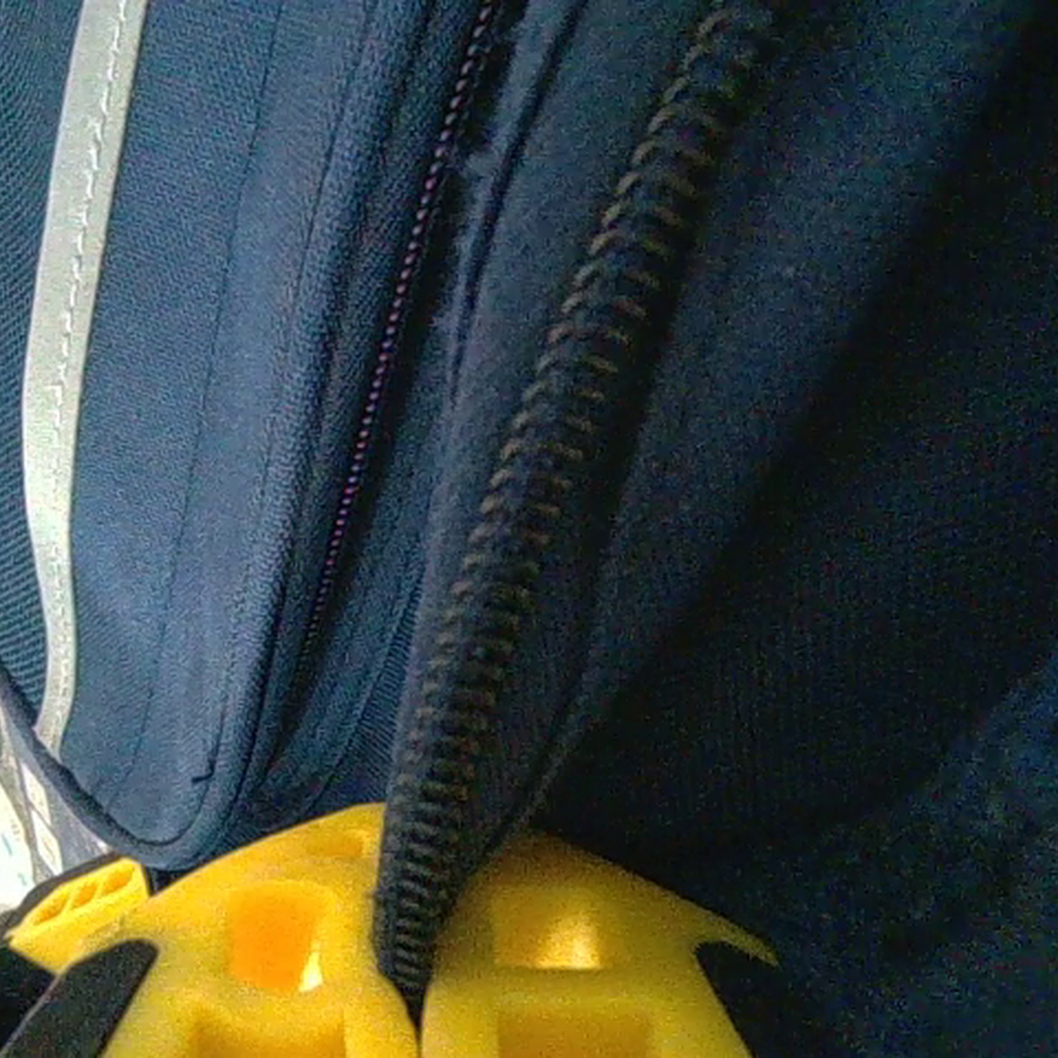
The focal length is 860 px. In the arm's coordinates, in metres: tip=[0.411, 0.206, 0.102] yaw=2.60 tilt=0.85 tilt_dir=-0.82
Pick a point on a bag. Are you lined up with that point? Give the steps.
Bag: pixel (481, 417)
Spot straight below the gripper: (549, 777)
Gap right in the picture: about 0.019 m (measured in the arm's xy plane; from this camera angle, the point appears left of the landing spot)
Gap up in the picture: about 0.049 m
Picture right, in the arm's axes = (cos(yaw), sin(yaw)) = (cos(2.60), sin(2.60)) = (-0.857, 0.516)
Picture up, in the arm's axes = (-sin(yaw), cos(yaw)) = (-0.516, -0.857)
Move = gap right * picture right + gap up * picture up = 0.019 * (-0.857, 0.516) + 0.049 * (-0.516, -0.857) = (-0.042, -0.032) m
Goal = tip + move = (0.411, 0.206) + (-0.042, -0.032) = (0.369, 0.174) m
Length of the move = sqrt((-0.042)^2 + (-0.032)^2) = 0.053 m
Lined up (within 0.02 m)? 0.053 >= 0.02, so no
